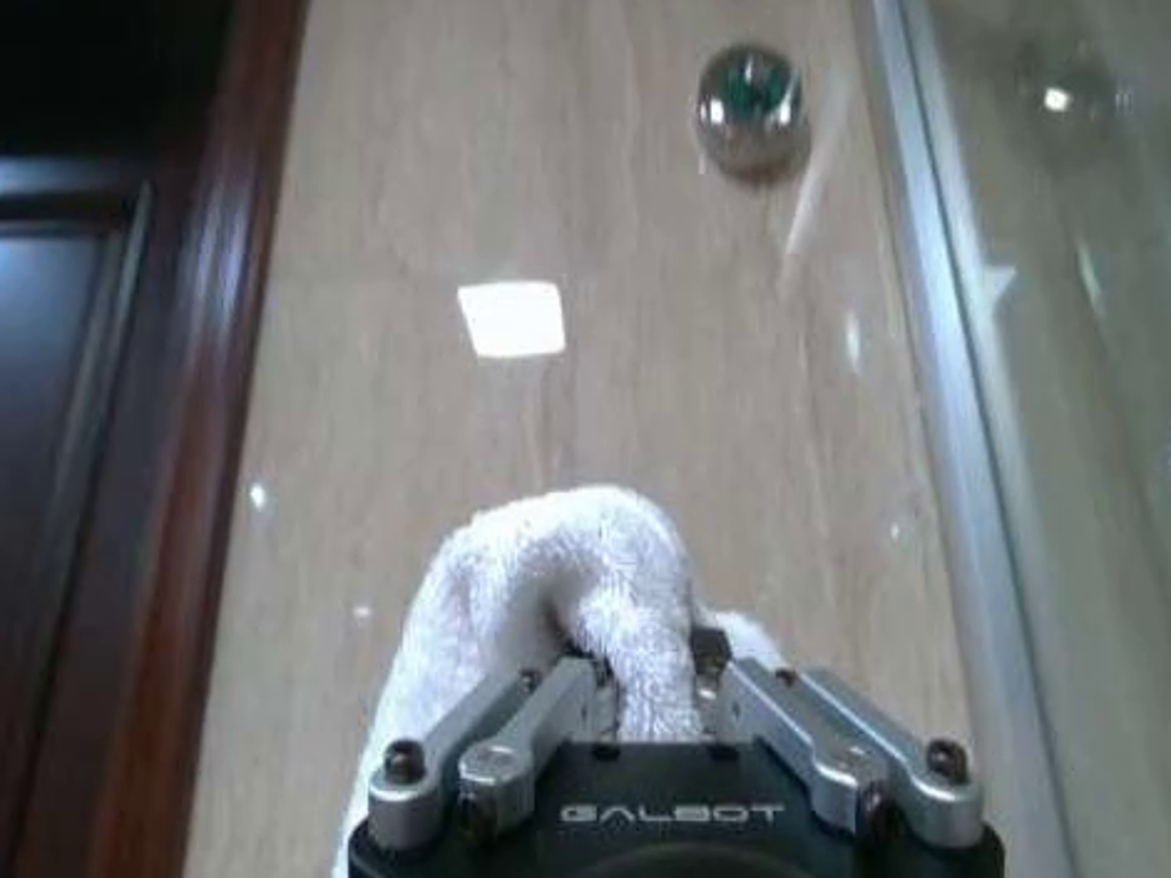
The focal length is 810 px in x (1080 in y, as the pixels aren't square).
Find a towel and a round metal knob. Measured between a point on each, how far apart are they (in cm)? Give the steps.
Towel: at (545, 573), depth ≈ 18.3 cm
Round metal knob: at (749, 113), depth ≈ 65.1 cm
Offset across the image ≈ 23.4 cm
Depth offset = 65.1 - 18.3 = 46.8 cm
Total distance = √(offset across the image² + depth offset²) = √(23.4² + 46.8²) = 52.3 cm
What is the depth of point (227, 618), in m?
0.561
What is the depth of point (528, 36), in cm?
71.4
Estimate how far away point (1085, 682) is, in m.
0.456
